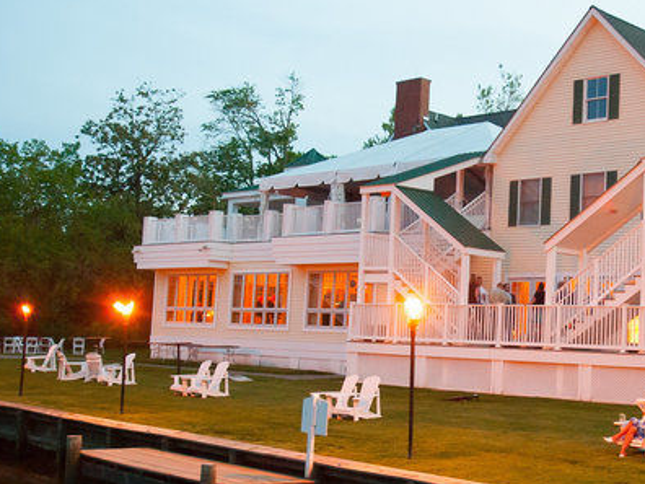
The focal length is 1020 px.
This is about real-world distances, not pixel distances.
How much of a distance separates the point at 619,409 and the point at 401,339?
7710 millimetres

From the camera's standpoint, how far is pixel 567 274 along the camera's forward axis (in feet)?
87.8

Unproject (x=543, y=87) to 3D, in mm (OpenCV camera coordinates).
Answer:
(6301, -4447, 28671)

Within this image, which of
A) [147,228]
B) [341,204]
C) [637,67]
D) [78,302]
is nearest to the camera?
[637,67]

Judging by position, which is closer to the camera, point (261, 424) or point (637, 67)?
point (261, 424)

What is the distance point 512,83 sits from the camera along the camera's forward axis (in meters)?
64.8

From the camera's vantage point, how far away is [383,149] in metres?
38.3

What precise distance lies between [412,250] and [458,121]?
15207 millimetres

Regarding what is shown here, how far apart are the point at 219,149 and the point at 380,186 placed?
1518 inches

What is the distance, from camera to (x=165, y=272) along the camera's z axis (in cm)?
4356

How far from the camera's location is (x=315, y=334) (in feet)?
117

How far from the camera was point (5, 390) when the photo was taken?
27.6m

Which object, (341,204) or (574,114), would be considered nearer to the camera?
(574,114)

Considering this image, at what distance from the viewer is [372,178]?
34.7 metres

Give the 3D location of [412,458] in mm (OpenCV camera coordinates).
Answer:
(1326, 3157, 14850)

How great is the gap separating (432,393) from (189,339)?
17.8 m

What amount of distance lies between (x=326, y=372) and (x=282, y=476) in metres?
19.8

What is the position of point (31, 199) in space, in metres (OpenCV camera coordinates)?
(-17.57, -2.61, 67.30)

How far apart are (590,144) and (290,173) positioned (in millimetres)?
13950

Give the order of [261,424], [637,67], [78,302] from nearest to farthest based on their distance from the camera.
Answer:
1. [261,424]
2. [637,67]
3. [78,302]

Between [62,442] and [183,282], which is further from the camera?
[183,282]

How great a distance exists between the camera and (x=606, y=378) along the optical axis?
22.3 metres

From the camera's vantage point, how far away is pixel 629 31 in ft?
88.9
